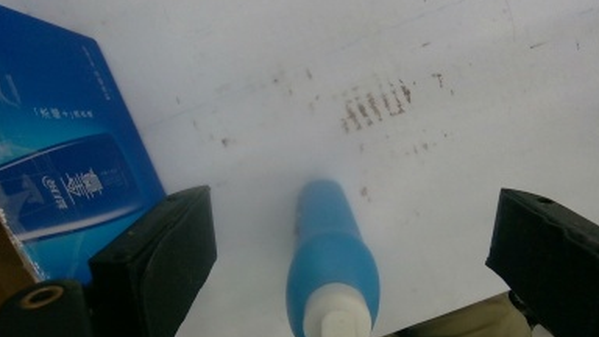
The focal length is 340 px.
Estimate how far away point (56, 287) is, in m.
0.061
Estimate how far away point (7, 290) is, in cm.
25.0
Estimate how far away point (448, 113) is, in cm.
33.0
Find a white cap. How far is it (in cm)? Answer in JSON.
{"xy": [337, 315], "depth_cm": 15.5}
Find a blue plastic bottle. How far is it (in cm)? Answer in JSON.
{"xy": [333, 289], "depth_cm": 16.3}
